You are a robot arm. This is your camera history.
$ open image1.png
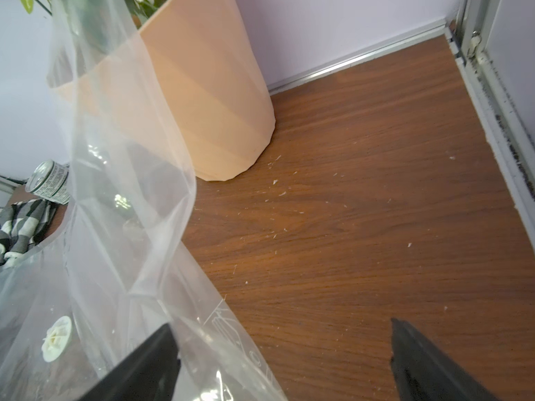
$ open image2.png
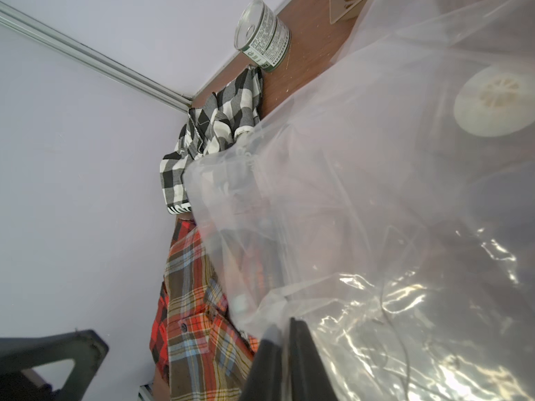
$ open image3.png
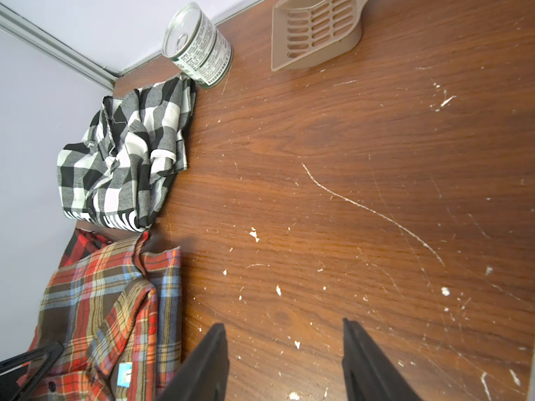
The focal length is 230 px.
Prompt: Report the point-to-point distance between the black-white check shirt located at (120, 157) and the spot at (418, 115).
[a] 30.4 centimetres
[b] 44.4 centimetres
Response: b

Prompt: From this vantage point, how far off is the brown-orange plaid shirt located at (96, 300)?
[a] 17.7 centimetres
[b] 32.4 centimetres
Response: b

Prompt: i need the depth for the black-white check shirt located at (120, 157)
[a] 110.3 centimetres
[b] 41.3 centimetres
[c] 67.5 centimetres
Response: b

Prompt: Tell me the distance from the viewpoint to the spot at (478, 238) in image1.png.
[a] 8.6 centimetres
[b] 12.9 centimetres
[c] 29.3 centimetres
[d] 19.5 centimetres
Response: d

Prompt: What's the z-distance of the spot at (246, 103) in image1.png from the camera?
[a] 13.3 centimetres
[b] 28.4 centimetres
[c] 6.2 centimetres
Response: b

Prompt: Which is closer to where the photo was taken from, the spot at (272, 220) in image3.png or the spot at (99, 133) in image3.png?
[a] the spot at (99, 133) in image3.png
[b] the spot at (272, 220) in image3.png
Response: b

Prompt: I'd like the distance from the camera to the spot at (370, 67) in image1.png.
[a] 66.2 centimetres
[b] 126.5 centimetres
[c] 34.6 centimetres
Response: c

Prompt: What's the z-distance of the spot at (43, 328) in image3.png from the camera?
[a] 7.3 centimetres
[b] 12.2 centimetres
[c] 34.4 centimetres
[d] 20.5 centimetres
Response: c

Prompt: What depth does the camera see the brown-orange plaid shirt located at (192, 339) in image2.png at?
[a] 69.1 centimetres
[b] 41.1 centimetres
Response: b

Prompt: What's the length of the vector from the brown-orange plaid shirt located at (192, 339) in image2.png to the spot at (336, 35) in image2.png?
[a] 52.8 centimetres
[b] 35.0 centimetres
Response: a

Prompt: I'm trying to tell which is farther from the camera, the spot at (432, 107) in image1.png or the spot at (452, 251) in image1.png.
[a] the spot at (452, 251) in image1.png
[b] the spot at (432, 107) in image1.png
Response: b

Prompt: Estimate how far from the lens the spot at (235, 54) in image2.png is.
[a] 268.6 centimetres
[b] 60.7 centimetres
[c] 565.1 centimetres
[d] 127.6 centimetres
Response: b

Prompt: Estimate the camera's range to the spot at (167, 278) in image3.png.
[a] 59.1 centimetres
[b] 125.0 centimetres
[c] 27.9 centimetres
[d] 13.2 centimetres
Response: c

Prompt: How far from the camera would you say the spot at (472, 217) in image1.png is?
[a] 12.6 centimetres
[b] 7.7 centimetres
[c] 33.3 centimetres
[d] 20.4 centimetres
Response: d

